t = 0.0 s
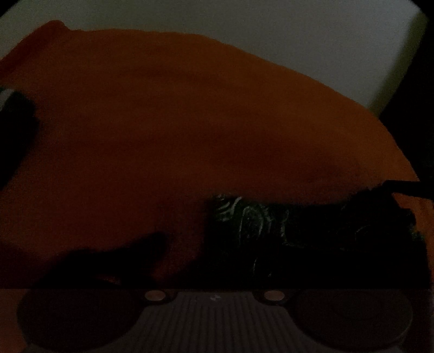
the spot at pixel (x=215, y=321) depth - 0.05 m
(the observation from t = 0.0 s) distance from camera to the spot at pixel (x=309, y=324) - 0.05 m
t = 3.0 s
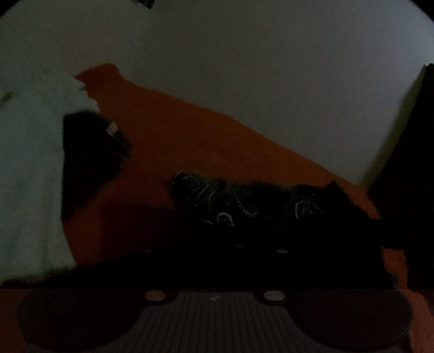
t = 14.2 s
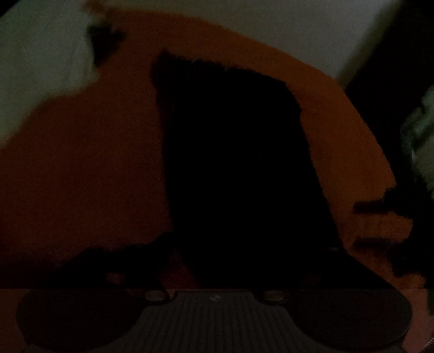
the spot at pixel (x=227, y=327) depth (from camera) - 0.05 m
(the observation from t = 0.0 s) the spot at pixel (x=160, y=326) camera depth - 0.05 m
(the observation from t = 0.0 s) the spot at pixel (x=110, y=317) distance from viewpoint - 0.05 m
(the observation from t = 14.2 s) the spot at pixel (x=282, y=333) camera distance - 0.05 m
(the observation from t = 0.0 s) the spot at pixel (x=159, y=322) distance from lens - 0.05 m
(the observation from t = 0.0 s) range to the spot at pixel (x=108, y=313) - 0.05 m
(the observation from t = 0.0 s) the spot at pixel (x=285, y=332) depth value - 0.05 m
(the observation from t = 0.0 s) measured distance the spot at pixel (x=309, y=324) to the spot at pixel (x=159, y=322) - 0.05 m
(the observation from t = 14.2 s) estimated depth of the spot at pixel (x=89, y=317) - 0.04 m
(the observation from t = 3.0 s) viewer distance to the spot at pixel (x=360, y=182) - 1.23 m
